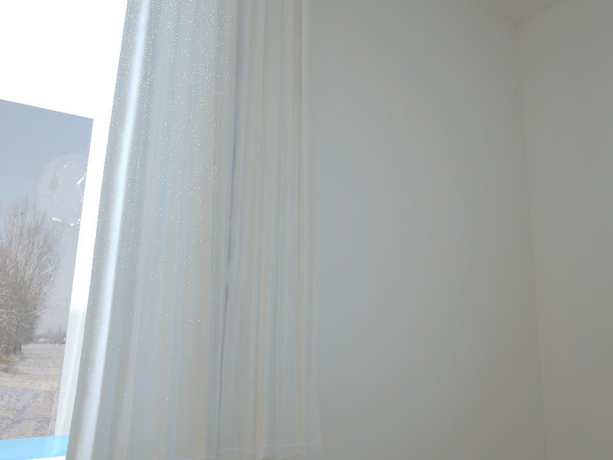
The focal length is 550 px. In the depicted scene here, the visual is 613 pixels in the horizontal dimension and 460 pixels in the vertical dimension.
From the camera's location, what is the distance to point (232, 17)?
187cm

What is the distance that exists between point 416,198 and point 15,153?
5.09 ft

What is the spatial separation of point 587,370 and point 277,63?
192 cm

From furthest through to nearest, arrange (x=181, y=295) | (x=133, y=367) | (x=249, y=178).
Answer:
1. (x=249, y=178)
2. (x=181, y=295)
3. (x=133, y=367)

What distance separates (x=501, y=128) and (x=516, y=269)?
2.38 feet

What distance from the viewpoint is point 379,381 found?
214 centimetres

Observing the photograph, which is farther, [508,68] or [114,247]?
[508,68]

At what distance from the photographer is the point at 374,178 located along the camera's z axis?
226 centimetres

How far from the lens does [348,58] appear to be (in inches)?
89.3

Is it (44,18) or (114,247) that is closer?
(114,247)

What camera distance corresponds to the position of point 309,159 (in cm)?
200

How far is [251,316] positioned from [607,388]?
167 centimetres

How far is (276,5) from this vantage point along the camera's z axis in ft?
6.63

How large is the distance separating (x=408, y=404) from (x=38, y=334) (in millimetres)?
1375

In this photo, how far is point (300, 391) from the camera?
6.08 ft

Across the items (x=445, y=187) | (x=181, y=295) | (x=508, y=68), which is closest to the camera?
(x=181, y=295)

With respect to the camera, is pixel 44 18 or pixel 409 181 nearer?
pixel 44 18

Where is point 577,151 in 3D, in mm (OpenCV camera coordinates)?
(1321, -384, 2638)

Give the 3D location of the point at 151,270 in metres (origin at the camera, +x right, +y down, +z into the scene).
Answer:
(-0.45, 0.12, 1.60)

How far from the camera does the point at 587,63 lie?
2.63 m

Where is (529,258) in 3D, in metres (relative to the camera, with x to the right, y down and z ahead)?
(1.12, 0.14, 2.77)

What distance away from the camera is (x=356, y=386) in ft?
6.82

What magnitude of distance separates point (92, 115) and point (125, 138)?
193 mm
